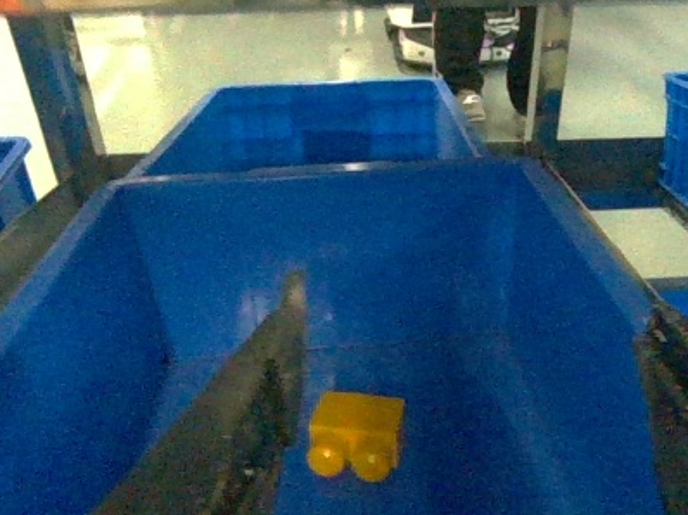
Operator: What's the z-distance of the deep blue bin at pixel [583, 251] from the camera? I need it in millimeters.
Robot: approx. 445 millimeters
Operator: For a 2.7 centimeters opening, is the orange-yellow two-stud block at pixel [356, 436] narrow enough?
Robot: no
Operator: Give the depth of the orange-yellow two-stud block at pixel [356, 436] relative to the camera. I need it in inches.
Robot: approx. 19.3 inches
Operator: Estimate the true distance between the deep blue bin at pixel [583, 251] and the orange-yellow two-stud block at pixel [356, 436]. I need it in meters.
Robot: approx. 0.205 meters
